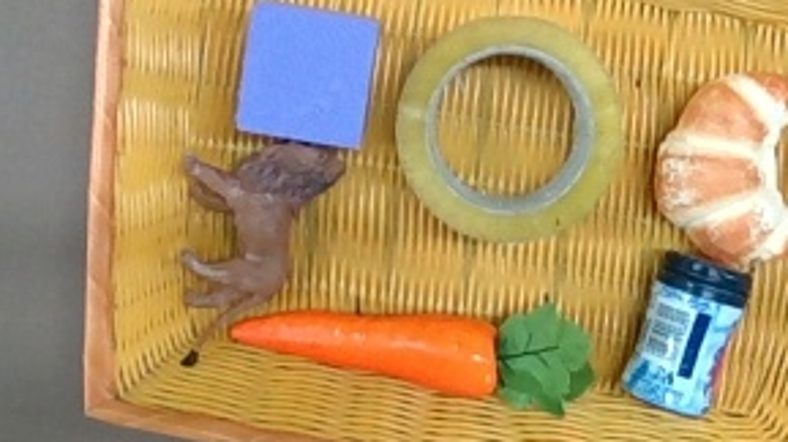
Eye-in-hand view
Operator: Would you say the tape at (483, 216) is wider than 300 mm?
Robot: no
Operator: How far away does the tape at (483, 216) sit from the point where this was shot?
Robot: 21.8 in
